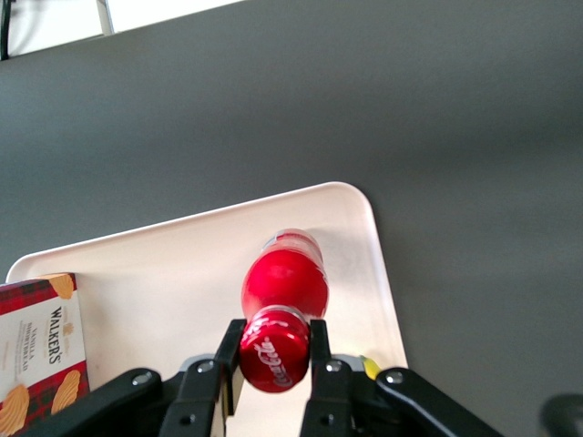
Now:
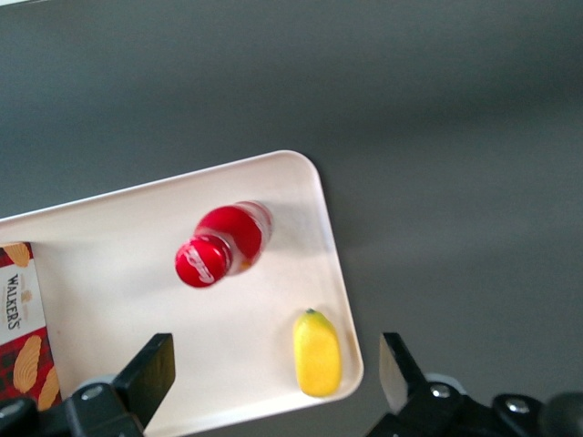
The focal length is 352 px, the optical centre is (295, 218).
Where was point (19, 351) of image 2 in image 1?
[58, 387]
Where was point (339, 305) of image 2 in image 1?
[391, 350]
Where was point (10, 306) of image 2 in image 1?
[52, 339]
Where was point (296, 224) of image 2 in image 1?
[346, 260]
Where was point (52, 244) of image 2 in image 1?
[95, 275]
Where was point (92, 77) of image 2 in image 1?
[141, 109]
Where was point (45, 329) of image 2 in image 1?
[84, 363]
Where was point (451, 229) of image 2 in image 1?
[521, 269]
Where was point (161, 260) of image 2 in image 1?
[203, 296]
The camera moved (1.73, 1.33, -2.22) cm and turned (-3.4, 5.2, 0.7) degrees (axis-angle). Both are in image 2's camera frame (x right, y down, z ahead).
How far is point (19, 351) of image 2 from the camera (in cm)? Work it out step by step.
Match in image 1: (58, 387)
Lens distortion: small
With the camera's turn undone = (58, 387) rotated by (3.4, -5.2, -0.7) degrees = (18, 376)
Shift in y = 376 - 351 = 25 px
Pixels from centre = 376 - 218 = 158 px
Depth = (focal length × move down - pixels from centre × move ahead) / shift = (352 × 1.33 - 158 × (-2.22)) / 25 = (468.16 - (-350.76)) / 25 = 818.92 / 25 = 32.8 cm
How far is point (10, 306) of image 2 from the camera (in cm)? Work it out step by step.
Match in image 1: (52, 339)
Lens distortion: small
With the camera's turn undone = (52, 339) rotated by (3.4, -5.2, -0.7) degrees = (9, 327)
Shift in y = 327 - 306 = 21 px
Pixels from centre = 327 - 218 = 109 px
Depth = (focal length × move down - pixels from centre × move ahead) / shift = (352 × 1.33 - 109 × (-2.22)) / 21 = (468.16 - (-241.98)) / 21 = 710.14 / 21 = 33.8 cm
